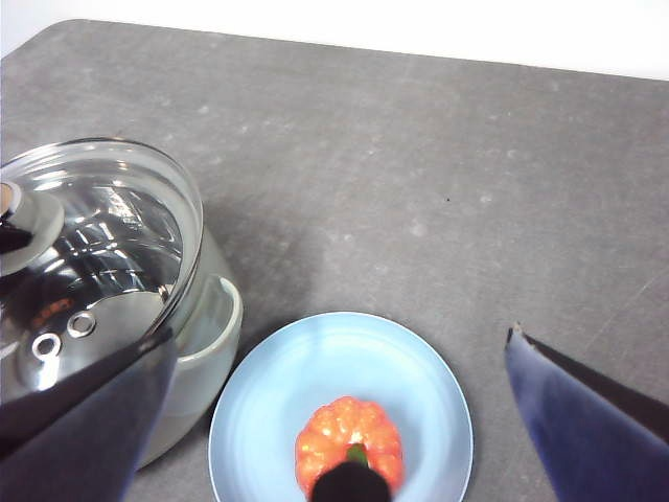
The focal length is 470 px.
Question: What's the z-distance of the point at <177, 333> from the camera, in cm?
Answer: About 30.8 centimetres

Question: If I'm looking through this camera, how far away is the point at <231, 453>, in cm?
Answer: About 36.7 centimetres

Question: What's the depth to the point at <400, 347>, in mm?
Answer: About 405 millimetres

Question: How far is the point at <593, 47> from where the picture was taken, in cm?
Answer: About 62.7 centimetres

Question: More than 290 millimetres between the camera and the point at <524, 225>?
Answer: Yes

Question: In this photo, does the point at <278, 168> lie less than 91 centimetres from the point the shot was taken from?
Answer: Yes

